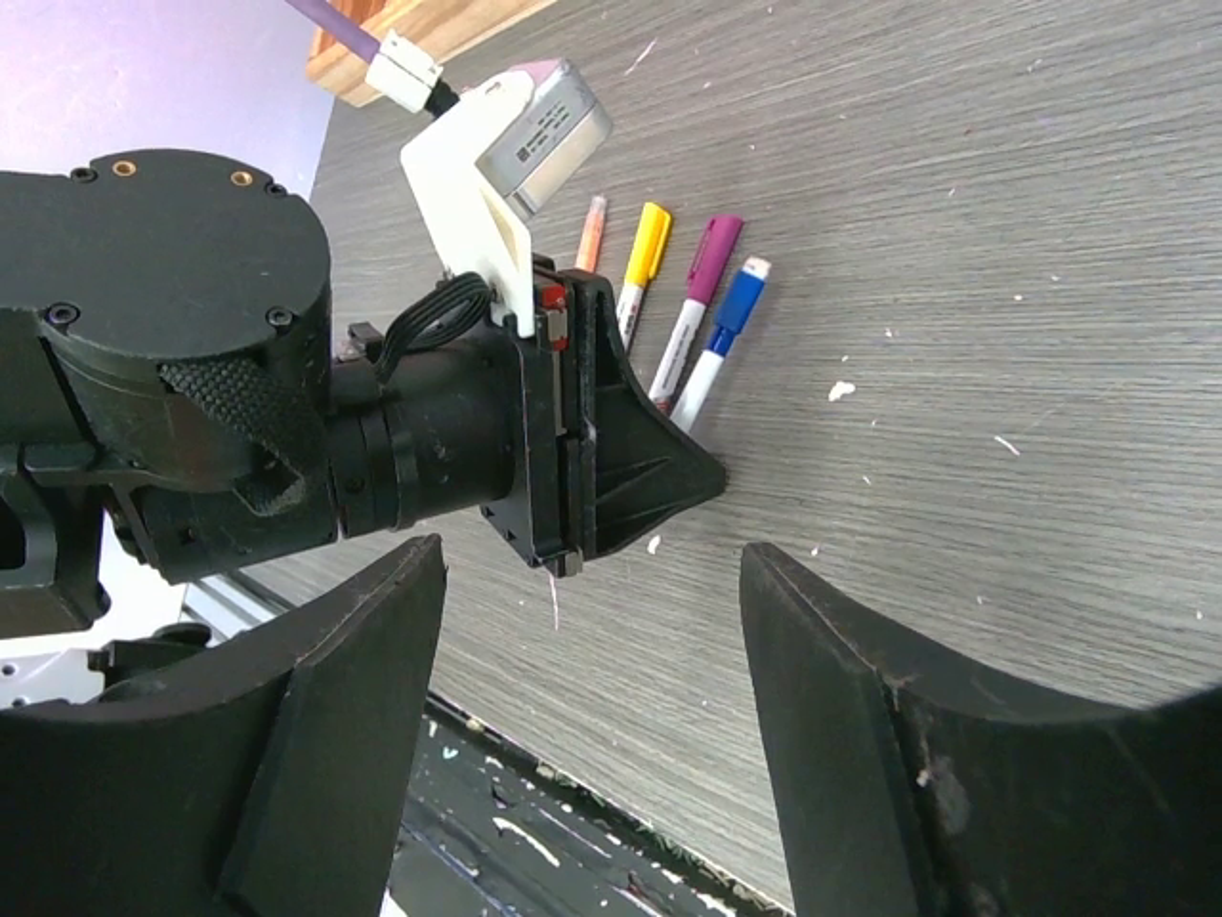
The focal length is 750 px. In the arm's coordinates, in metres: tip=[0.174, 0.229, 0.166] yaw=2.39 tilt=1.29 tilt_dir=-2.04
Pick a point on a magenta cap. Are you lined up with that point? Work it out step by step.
Magenta cap: at (722, 230)
Where the gripper would land, going straight down: (912, 615)
Gap right in the image ≈ -0.058 m
Gap up in the image ≈ 0.173 m
Image right, in the arm's axes = (cos(yaw), sin(yaw)) = (cos(2.39), sin(2.39)) = (-0.731, 0.683)
Image up, in the arm's axes = (-sin(yaw), cos(yaw)) = (-0.683, -0.731)
Move = gap right * image right + gap up * image up = -0.058 * (-0.731, 0.683) + 0.173 * (-0.683, -0.731) = (-0.076, -0.166) m
Goal = tip + move = (0.174, 0.229) + (-0.076, -0.166) = (0.098, 0.063) m
Length of the move = sqrt((-0.076)^2 + (-0.166)^2) = 0.183 m
Lined up (within 0.02 m)? 0.183 >= 0.02, so no
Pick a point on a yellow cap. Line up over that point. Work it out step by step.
Yellow cap: at (655, 220)
Where the gripper would land, going straight down: (912, 615)
Gap right in the image ≈ -0.095 m
Gap up in the image ≈ 0.196 m
Image right, in the arm's axes = (cos(yaw), sin(yaw)) = (cos(2.39), sin(2.39)) = (-0.731, 0.683)
Image up, in the arm's axes = (-sin(yaw), cos(yaw)) = (-0.683, -0.731)
Move = gap right * image right + gap up * image up = -0.095 * (-0.731, 0.683) + 0.196 * (-0.683, -0.731) = (-0.064, -0.208) m
Goal = tip + move = (0.174, 0.229) + (-0.064, -0.208) = (0.110, 0.021) m
Length of the move = sqrt((-0.064)^2 + (-0.208)^2) = 0.218 m
Lined up to begin with (within 0.02 m)? 0.218 >= 0.02, so no
